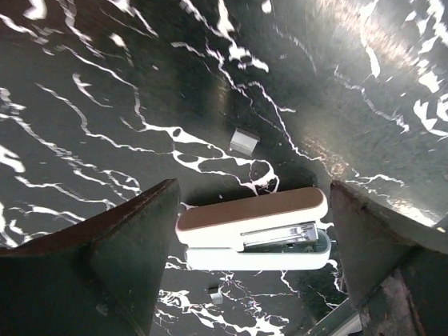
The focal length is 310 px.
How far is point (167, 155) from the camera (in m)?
0.22
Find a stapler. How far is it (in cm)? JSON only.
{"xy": [267, 232], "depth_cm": 21.2}
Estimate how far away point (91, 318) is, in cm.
7.3
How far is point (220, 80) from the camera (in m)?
0.20
